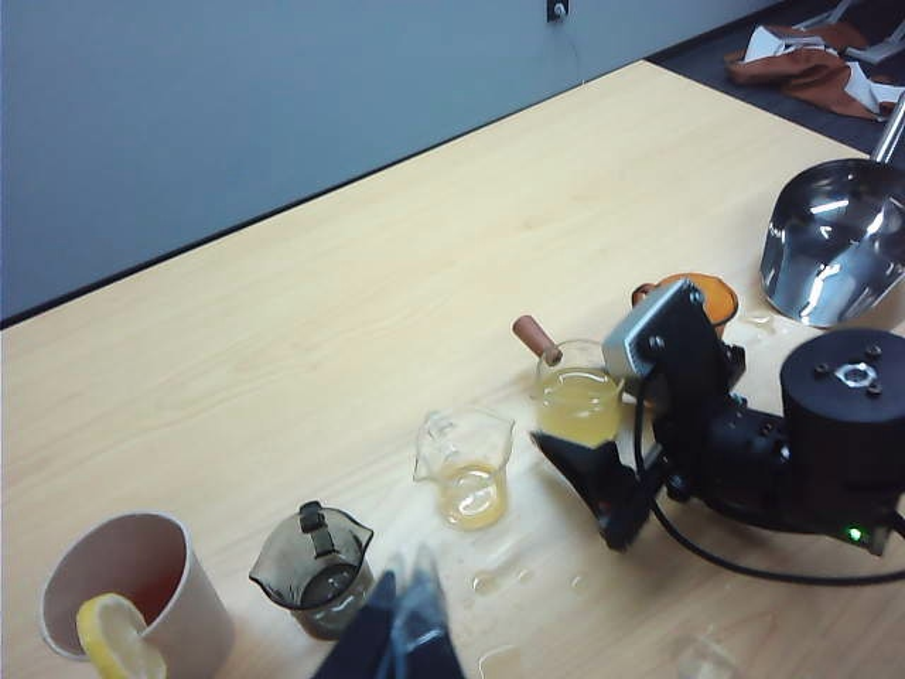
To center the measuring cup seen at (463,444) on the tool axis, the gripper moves 0.5cm to the right and 21.6cm down.
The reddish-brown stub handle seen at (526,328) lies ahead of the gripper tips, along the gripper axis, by 36.5cm.
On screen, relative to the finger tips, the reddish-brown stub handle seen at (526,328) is higher.
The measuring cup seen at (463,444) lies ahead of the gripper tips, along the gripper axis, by 31.1cm.
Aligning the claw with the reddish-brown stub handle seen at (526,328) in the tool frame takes 5.3cm to the right and 14.7cm down.
